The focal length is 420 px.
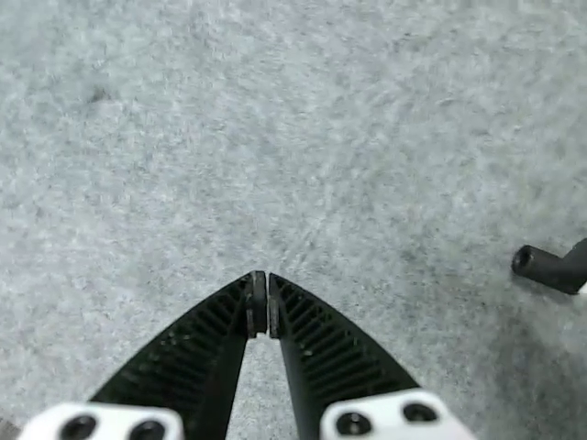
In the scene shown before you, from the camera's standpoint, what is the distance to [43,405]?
0.815 ft

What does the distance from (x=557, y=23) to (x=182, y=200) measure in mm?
244

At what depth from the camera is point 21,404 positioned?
0.25 m

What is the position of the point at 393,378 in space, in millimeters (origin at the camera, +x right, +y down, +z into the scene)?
(23, 34, 87)

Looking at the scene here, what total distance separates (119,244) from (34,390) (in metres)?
0.10

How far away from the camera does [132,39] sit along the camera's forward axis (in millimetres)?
252

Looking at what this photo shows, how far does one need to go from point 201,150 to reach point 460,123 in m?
0.15

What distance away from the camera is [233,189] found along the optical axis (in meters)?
0.24

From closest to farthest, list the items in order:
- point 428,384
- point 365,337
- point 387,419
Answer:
point 387,419
point 365,337
point 428,384

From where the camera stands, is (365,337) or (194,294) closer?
(365,337)

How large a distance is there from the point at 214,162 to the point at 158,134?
0.124 ft

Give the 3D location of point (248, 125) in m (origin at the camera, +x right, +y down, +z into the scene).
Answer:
(-0.020, -0.053, 0.246)

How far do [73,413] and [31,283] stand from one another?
0.684ft

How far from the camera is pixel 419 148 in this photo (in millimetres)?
242

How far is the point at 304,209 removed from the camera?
243 millimetres

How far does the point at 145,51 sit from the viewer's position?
0.824ft

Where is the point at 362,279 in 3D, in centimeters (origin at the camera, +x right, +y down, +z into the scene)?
(4.7, 3.7, 24.0)

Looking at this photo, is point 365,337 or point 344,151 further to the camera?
point 344,151

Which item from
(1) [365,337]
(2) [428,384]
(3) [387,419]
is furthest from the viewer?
(2) [428,384]

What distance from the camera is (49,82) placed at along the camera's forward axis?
0.25 m

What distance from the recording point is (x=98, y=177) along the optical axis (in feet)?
0.82

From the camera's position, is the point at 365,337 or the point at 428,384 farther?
the point at 428,384

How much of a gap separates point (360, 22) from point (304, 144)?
79 mm
